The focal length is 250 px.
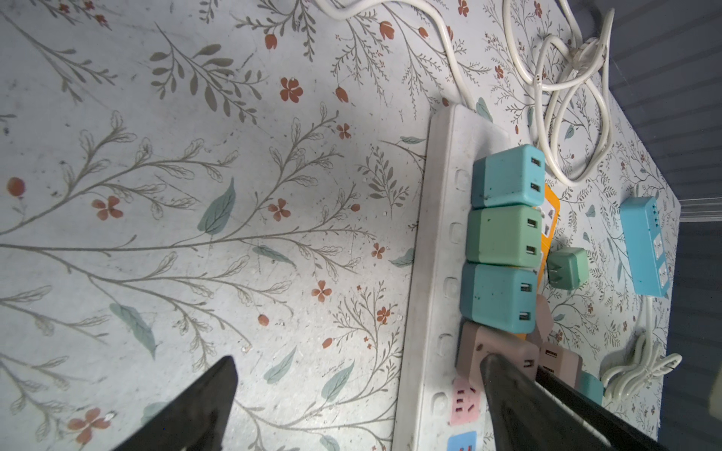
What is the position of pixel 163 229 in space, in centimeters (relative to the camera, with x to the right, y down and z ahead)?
(-11.2, 0.2, 14.4)

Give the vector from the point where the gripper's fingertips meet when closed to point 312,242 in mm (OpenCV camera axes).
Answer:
(-35, -39, 88)

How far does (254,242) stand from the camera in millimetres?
165

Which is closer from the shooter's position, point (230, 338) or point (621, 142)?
point (230, 338)

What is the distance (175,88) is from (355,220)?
0.448 ft

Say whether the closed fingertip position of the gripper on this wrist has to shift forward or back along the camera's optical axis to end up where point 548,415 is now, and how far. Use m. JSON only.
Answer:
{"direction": "back", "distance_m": 0.029}

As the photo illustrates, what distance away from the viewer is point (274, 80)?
17.3cm

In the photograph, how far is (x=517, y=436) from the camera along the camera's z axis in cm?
8.0

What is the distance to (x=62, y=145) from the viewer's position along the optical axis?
126mm

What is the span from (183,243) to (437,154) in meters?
0.189

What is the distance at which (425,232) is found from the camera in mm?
210

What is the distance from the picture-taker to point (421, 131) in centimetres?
23.2

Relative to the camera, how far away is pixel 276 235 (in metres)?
0.172

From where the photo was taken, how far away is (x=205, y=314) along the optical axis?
0.152 metres

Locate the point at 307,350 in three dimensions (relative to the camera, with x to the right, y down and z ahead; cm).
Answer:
(-3.8, 8.4, 18.0)

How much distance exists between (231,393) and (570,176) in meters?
0.450

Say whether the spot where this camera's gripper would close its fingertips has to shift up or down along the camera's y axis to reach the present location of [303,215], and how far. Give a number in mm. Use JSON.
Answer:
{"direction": "up", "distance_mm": 57}

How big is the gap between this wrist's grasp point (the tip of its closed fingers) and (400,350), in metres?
0.133

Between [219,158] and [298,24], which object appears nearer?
[219,158]

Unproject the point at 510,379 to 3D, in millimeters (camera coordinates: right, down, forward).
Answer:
(48, 46, 80)

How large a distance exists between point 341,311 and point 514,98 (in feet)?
0.991

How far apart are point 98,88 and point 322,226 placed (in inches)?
5.50

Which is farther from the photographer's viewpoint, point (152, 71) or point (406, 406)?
point (406, 406)

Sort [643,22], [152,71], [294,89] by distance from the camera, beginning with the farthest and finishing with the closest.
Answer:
[643,22]
[294,89]
[152,71]

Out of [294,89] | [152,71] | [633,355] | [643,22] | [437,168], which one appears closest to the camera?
[152,71]

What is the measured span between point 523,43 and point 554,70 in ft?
0.235

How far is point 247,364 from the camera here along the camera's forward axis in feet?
0.532
